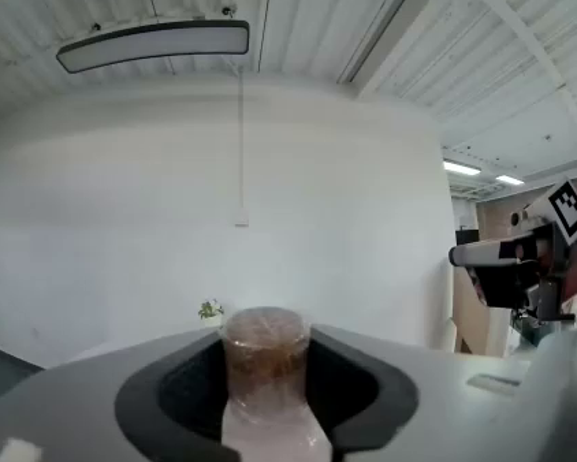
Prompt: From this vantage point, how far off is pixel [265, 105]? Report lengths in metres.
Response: 1.49 metres

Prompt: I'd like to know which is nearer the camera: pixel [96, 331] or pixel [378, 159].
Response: pixel [96, 331]

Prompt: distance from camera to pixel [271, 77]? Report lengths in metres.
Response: 1.55 metres

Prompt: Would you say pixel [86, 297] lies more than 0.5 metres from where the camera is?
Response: yes

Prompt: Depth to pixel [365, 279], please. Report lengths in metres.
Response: 1.50 metres

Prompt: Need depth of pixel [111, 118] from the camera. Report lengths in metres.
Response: 1.19 metres

